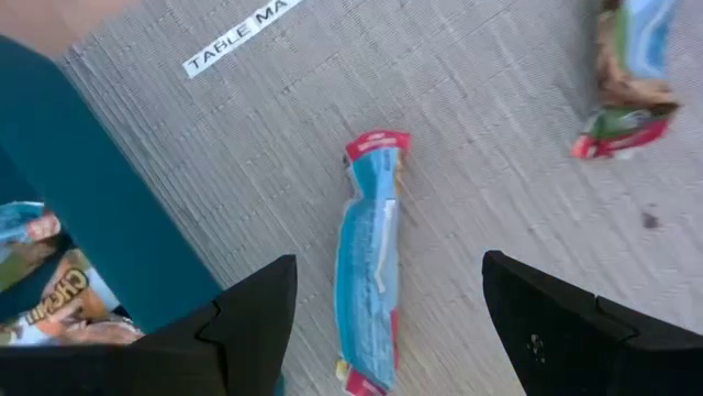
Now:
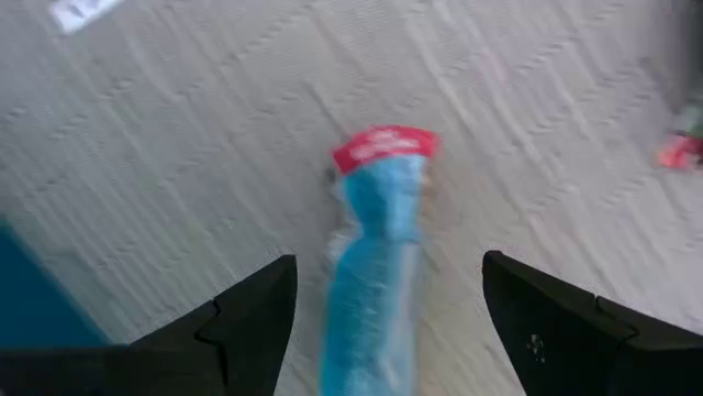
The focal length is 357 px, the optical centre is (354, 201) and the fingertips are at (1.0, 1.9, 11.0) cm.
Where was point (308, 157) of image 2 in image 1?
[331, 151]
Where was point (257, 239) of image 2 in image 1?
[299, 203]
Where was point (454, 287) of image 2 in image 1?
[427, 236]
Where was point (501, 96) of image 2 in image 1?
[458, 109]
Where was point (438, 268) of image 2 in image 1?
[416, 223]
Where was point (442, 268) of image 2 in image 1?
[418, 223]
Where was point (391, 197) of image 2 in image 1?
[379, 173]
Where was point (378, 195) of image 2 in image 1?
[371, 172]
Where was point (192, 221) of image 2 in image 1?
[259, 191]
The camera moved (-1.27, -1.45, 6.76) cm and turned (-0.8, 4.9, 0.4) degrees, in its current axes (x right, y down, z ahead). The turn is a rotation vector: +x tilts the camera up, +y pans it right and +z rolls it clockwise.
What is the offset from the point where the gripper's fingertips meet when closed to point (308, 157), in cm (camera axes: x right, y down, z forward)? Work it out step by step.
Match in image 1: (331, 151)
Lens distortion: small, but there's too little parallax to triangulate reliably
Depth by eye ≈ 12.2 cm
Right of the camera = (x - centre x) × depth / focal length = (308 - 354) × 12.2 / 357 = -1.6 cm
Down from the camera = (y - centre y) × depth / focal length = (157 - 201) × 12.2 / 357 = -1.5 cm
From the fingertips = (right, down, depth) - fingertips = (-1.6, -1.5, 12.2) - (1.0, 1.9, 11.0) = (-2.6, -3.4, 1.2) cm
Between the fingers? no
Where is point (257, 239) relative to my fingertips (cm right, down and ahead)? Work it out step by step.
Match in image 1: (299, 203)
Lens distortion: small
With the camera's turn undone = (299, 203) rotated by (0.8, -4.9, -0.4) degrees = (267, 199)
Parallax in y = 199 - 239 = -40 px
Pixels from centre = 199 - 201 = -2 px
Depth = (focal length × move down - pixels from centre × move ahead) / parallax = (357 × (-1.45) - (-2) × 6.76) / (-40) = (-517.65 - (-13.52)) / (-40) = -504.13 / (-40) = 12.6 cm
Right of the camera = (x - centre x) × depth / focal length = (257 - 354) × 12.6 / 357 = -3.4 cm
Down from the camera = (y - centre y) × depth / focal length = (239 - 201) × 12.6 / 357 = 1.3 cm
From the fingertips = (right, down, depth) - fingertips = (-3.4, 1.3, 12.6) - (1.0, 1.9, 11.0) = (-4.4, -0.6, 1.6) cm
Between the fingers? no
